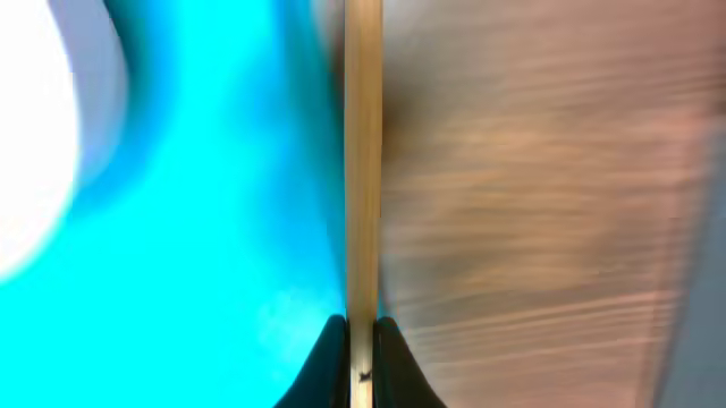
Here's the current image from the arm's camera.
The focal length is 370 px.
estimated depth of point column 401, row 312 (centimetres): 15.9
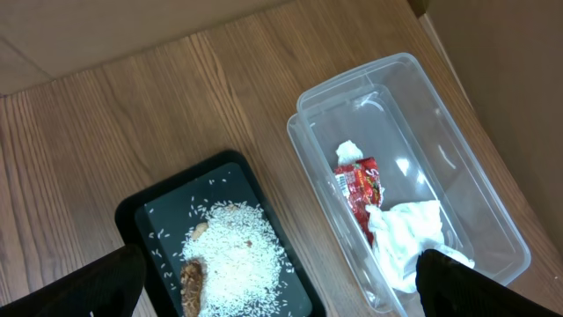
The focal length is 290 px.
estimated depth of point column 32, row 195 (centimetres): 39.0
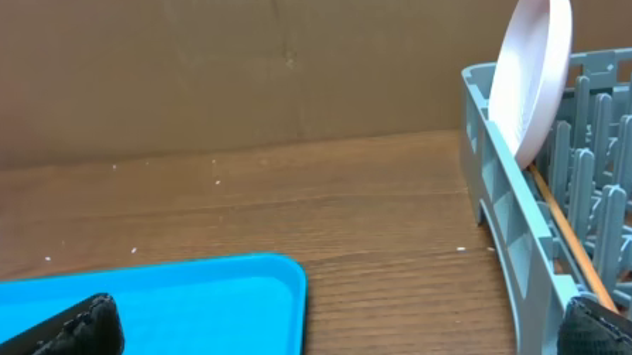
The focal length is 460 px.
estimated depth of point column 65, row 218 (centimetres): 57.7
